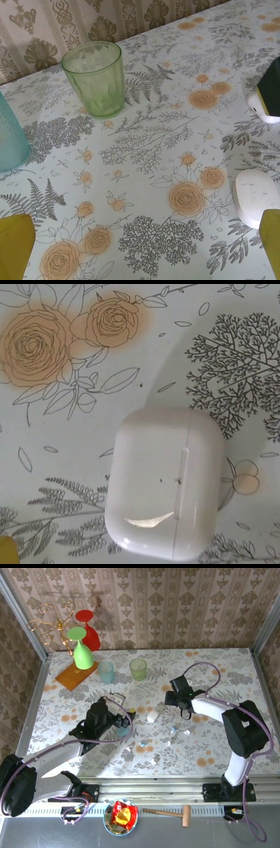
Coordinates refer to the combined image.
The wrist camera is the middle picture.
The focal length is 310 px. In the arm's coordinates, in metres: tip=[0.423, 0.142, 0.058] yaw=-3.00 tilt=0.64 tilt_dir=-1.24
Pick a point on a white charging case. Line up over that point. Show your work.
White charging case: at (164, 483)
Where the gripper would land: (159, 540)
Offset right in the picture: about 0.003 m
Offset up in the picture: about 0.021 m
Picture right, in the arm's axes = (cos(yaw), sin(yaw)) = (cos(-3.00), sin(-3.00)) = (-0.990, -0.141)
Picture up, in the arm's axes = (-sin(yaw), cos(yaw)) = (0.141, -0.990)
Move = offset right * picture right + offset up * picture up = 0.003 * (-0.990, -0.141) + 0.021 * (0.141, -0.990) = (0.000, -0.021) m
Goal = tip + move = (0.423, 0.142) + (0.000, -0.021) = (0.423, 0.121) m
Length of the move = sqrt(0.000^2 + (-0.021)^2) = 0.021 m
Lined up before the move (within 0.02 m)? 0.021 >= 0.02, so no
